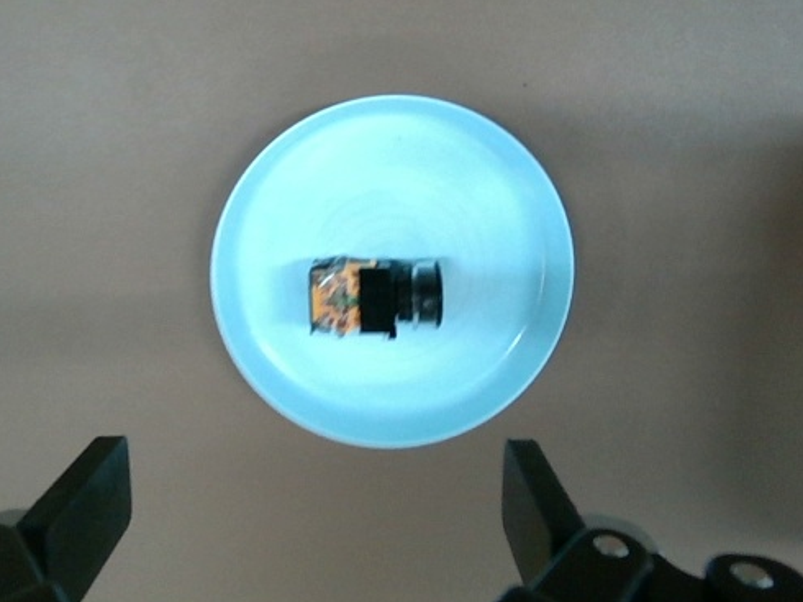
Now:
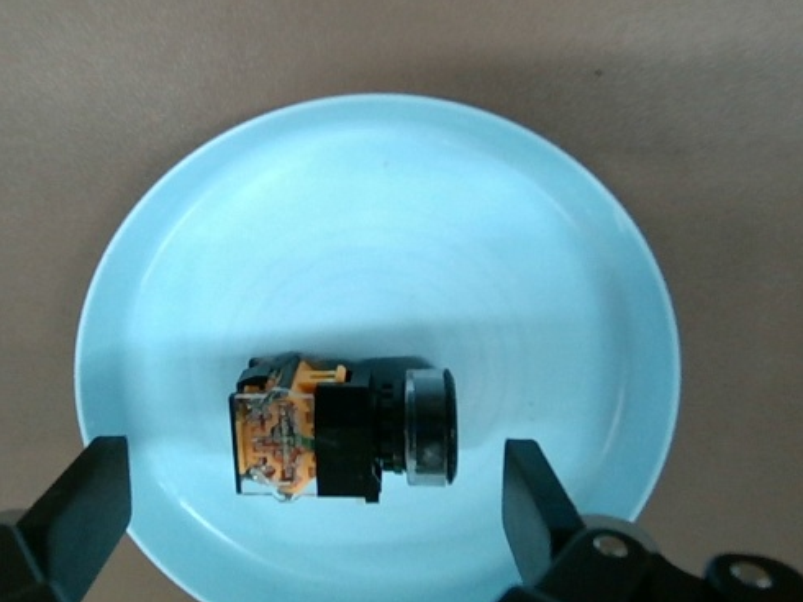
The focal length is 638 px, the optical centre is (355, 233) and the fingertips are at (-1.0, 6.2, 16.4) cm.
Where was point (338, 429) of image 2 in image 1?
[373, 292]
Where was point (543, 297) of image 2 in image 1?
[493, 219]
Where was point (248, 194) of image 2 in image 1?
[314, 157]
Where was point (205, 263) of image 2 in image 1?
[287, 199]
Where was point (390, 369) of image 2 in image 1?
[402, 261]
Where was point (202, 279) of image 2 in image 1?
[285, 210]
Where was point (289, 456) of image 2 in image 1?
[342, 310]
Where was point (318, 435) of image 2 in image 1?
[361, 296]
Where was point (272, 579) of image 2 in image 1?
[326, 397]
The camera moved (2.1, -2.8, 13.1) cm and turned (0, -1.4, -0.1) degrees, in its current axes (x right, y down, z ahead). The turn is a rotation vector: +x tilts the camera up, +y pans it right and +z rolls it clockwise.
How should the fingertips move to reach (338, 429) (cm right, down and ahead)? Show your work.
Match in image 1: (373, 292)
Lens distortion: small
With the camera's turn undone = (373, 292) rotated by (0, 1.4, 0.1) degrees = (389, 292)
Parallax in y = 292 - 429 = -137 px
Pixels from centre = 292 - 233 = 59 px
Depth = (focal length · move down - pixels from centre · move ahead) / parallax = (638 · (-2.8) - 59 · 13.1) / (-137) = (-1786.4 - 772.9) / (-137) = -2559.3 / (-137) = 18.7 cm
Right of the camera = (x - centre x) · depth / focal length = (338 - 355) · 18.7 / 638 = -0.5 cm
Down from the camera = (y - centre y) · depth / focal length = (429 - 233) · 18.7 / 638 = 5.7 cm
From the fingertips = (right, down, depth) - fingertips = (-0.5, 5.7, 18.7) - (-1.0, 6.2, 16.4) = (0.5, -0.5, 2.3) cm
Between the fingers? no
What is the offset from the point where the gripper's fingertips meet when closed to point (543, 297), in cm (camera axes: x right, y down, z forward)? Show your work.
Match in image 1: (493, 219)
Lens distortion: small
With the camera's turn undone = (493, 219) rotated by (0, 1.4, 0.1) degrees = (509, 219)
Parallax in y = 219 - 297 = -78 px
Pixels from centre = 219 - 233 = -14 px
Depth = (focal length · move down - pixels from centre · move ahead) / parallax = (638 · (-2.8) - (-14) · 13.1) / (-78) = (-1786.4 - (-183.4)) / (-78) = -1603 / (-78) = 20.6 cm
Right of the camera = (x - centre x) · depth / focal length = (543 - 355) · 20.6 / 638 = 6.1 cm
Down from the camera = (y - centre y) · depth / focal length = (297 - 233) · 20.6 / 638 = 2.1 cm
From the fingertips = (right, down, depth) - fingertips = (6.1, 2.1, 20.6) - (-1.0, 6.2, 16.4) = (7.1, -4.1, 4.2) cm
Between the fingers? no
